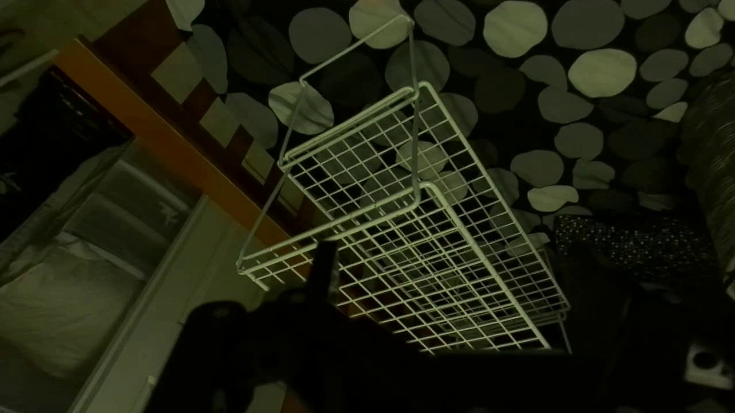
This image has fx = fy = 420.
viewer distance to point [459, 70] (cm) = 65.1
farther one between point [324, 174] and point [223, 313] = point [324, 174]
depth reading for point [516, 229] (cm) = 87.5
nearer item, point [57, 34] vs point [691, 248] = point [691, 248]
